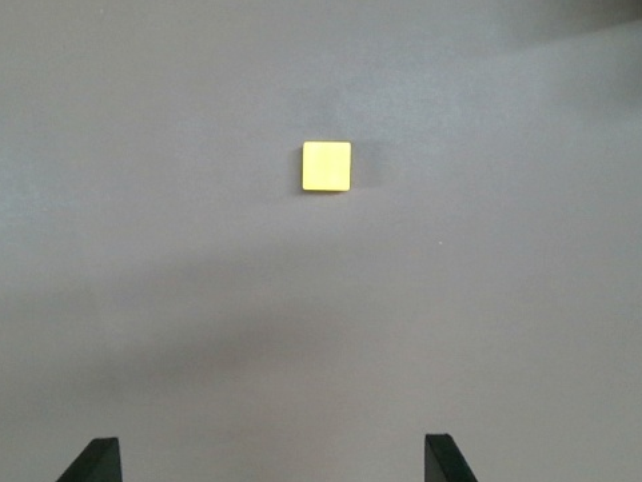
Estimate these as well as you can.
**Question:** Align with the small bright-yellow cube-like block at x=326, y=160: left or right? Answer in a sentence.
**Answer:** Compared with the jaws, the small bright-yellow cube-like block at x=326, y=160 is off to the right.

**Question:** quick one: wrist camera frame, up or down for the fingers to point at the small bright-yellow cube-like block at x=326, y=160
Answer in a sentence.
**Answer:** Judging by the wrist camera, the tool tip reaches alignment with the small bright-yellow cube-like block at x=326, y=160 by moving up.

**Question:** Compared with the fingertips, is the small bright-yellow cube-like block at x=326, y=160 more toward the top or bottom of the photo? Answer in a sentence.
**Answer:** The small bright-yellow cube-like block at x=326, y=160 is nearer the top of the photo than the fingertips.

